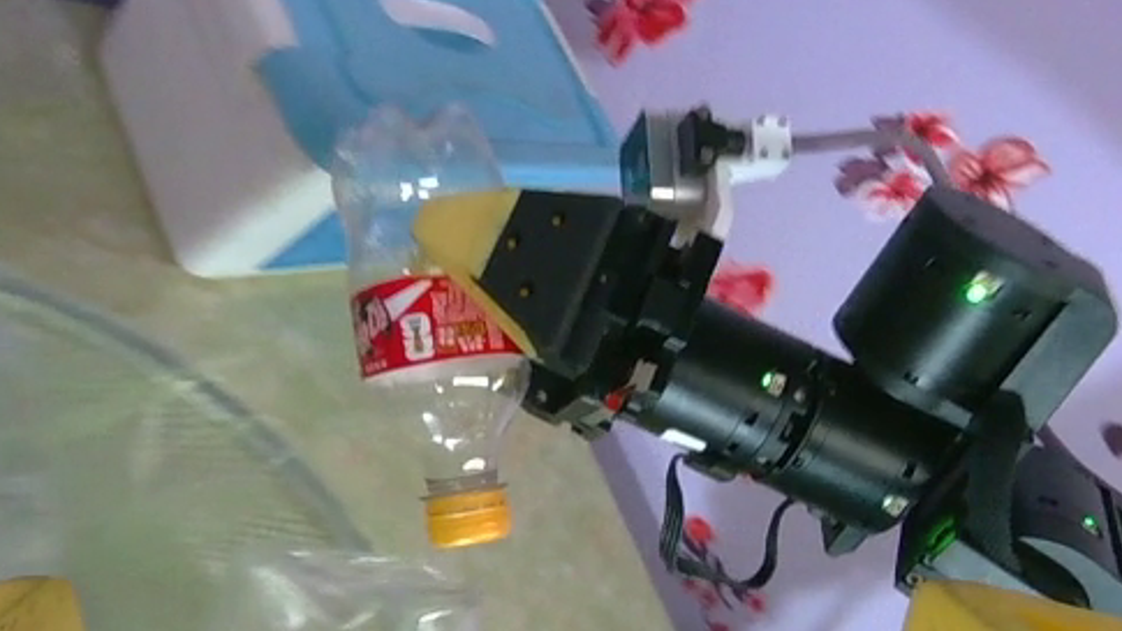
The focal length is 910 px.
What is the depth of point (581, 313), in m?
0.301
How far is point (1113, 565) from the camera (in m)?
0.289
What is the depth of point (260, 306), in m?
0.619
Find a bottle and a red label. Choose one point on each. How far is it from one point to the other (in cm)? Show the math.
Bottle: pixel (445, 366), depth ≈ 31.2 cm
Red label: pixel (415, 320), depth ≈ 31.3 cm
Difference in the image plane ≈ 1.9 cm
Depth difference = 31.3 - 31.2 = 0.1 cm
Distance = sqrt(difference in the image plane^2 + depth difference^2) = sqrt(1.9^2 + 0.1^2) = 1.9 cm
